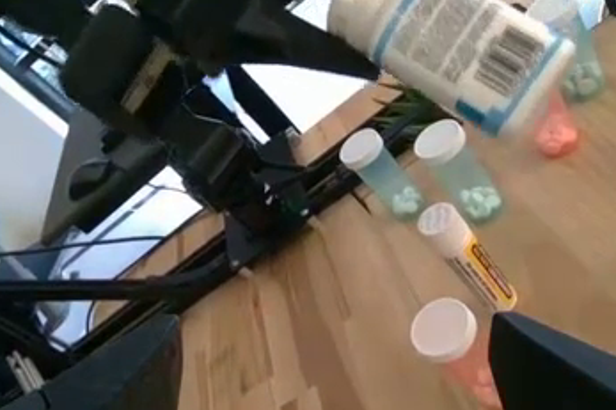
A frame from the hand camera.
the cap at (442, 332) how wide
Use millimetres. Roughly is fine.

27 millimetres

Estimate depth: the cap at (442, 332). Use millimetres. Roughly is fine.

228 millimetres

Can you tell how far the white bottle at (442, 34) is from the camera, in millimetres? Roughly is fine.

224 millimetres

